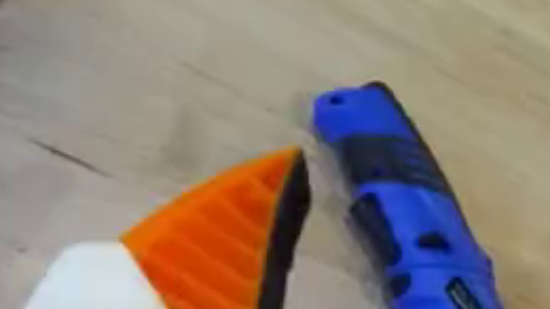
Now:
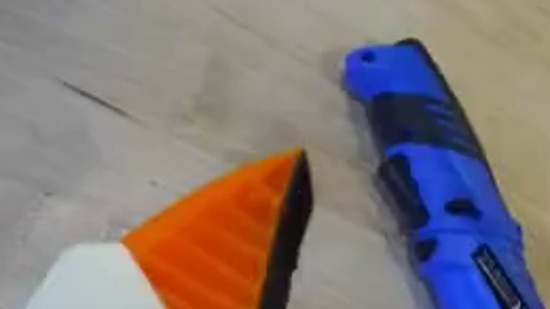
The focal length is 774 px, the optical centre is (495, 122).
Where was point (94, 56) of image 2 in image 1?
[64, 114]
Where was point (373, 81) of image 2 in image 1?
[341, 123]
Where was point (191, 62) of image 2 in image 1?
[160, 115]
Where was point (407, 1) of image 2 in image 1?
[371, 46]
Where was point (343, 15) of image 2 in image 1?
[309, 63]
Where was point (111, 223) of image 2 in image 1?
hidden
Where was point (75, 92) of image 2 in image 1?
[46, 150]
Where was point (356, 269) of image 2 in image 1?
out of view
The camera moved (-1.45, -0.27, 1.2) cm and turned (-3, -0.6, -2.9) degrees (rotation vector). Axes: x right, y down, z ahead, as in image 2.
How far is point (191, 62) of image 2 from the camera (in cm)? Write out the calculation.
Match in image 1: (160, 115)
Lens distortion: small
Corrected for the turn = (160, 115) rotated by (3, 0.6, 2.9) degrees = (171, 58)
Parallax in x = 171 - 191 = -20 px
Pixels from centre = 171 - 495 = -324 px
Depth = (focal length * move right - pixels from centre * move ahead) / parallax = (774 * (-1.45) - (-324) * 1.2) / (-20) = (-1122.3 - (-388.8)) / (-20) = -733.5 / (-20) = 36.7 cm
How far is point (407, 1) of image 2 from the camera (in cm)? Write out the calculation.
Match in image 1: (371, 46)
Lens distortion: small
Corrected for the turn = (371, 46) rotated by (3, 0.6, 2.9) degrees = (384, -1)
Parallax in x = 384 - 407 = -23 px
Pixels from centre = 384 - 495 = -111 px
Depth = (focal length * move right - pixels from centre * move ahead) / parallax = (774 * (-1.45) - (-111) * 1.2) / (-23) = (-1122.3 - (-133.2)) / (-23) = -989.1 / (-23) = 43.0 cm
